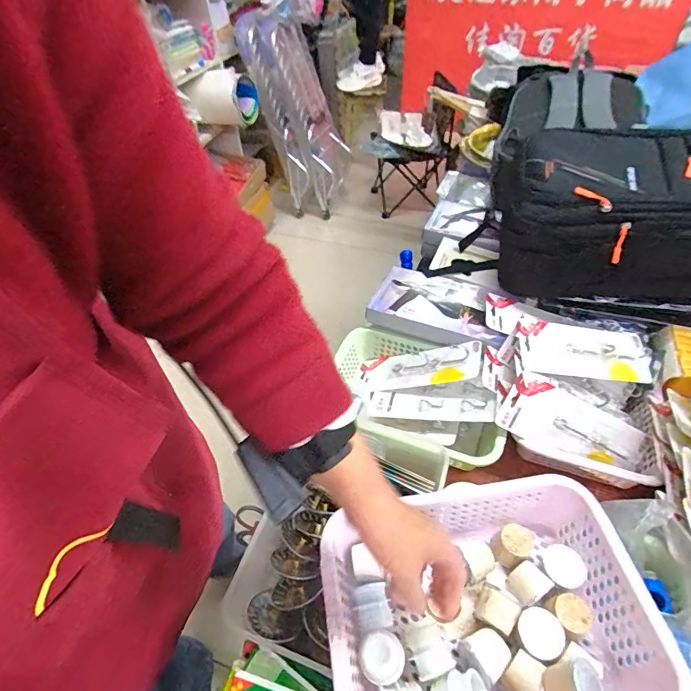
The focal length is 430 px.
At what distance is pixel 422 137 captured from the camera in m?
2.047

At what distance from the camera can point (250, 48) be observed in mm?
1861

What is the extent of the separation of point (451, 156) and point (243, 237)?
202.8cm

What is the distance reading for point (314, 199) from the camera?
87.82 inches

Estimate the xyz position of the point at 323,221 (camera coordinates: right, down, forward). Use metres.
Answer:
(-0.114, -0.657, 2.252)

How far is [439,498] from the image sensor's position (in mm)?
484

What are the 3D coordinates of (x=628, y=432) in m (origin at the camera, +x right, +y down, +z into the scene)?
(0.441, 0.137, 0.664)

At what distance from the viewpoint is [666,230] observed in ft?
2.181

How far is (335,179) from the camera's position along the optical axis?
2.329m

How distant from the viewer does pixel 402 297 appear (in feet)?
2.701

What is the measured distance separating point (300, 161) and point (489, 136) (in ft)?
3.414

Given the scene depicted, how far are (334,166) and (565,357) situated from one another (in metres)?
1.936

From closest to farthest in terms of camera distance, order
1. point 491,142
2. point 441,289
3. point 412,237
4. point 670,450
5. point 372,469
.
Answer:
point 372,469 < point 670,450 < point 441,289 < point 491,142 < point 412,237

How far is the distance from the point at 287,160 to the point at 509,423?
1.892 metres

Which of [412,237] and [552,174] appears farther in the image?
[412,237]

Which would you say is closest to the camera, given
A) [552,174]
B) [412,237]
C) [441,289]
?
[552,174]

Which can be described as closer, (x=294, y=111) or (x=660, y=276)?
(x=660, y=276)

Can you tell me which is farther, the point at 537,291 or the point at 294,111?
the point at 294,111

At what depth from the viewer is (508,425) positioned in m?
0.642

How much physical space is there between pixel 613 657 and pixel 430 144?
2.080 metres

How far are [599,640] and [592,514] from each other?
128 mm

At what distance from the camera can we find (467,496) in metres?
0.480

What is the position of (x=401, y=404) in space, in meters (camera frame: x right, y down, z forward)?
(0.096, 0.102, 0.738)
